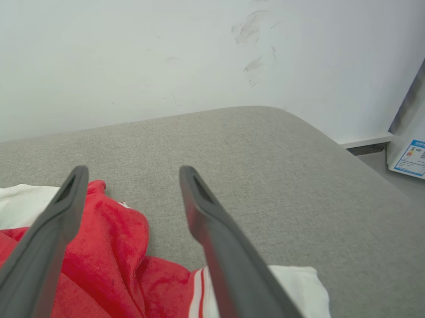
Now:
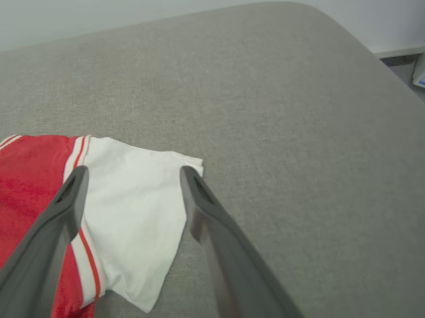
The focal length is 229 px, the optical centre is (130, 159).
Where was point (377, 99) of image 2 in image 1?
[361, 196]
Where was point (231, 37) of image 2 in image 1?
[215, 138]
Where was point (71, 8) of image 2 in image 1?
[71, 106]
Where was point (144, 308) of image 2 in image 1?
out of view
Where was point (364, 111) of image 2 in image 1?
[352, 209]
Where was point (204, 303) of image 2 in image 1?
out of view
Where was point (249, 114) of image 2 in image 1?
[242, 213]
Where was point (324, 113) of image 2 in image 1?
[314, 212]
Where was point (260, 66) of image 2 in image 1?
[245, 165]
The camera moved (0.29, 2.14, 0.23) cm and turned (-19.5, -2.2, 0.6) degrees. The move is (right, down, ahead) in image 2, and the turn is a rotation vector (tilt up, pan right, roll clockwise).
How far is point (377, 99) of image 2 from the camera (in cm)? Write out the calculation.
Match in image 1: (361, 196)
Lens distortion: too large to triangulate
Estimated depth ≈ 23.1 cm
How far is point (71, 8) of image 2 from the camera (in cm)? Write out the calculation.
Match in image 1: (71, 106)
Lens distortion: small
Without the rotation = (71, 106) rotated by (19.5, 2.2, -0.6) degrees = (71, 15)
Parallax in y = 15 - 8 = 7 px, too small to triangulate
Estimated depth ≈ 54.2 cm
